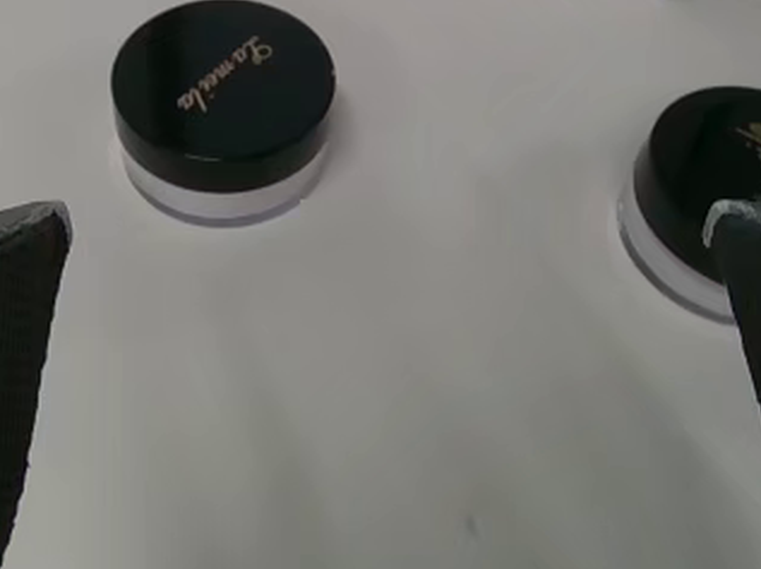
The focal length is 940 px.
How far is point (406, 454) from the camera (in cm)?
18.7
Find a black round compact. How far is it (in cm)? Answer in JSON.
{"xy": [222, 82], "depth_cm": 22.0}
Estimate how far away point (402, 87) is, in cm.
25.4
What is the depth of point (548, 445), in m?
0.190
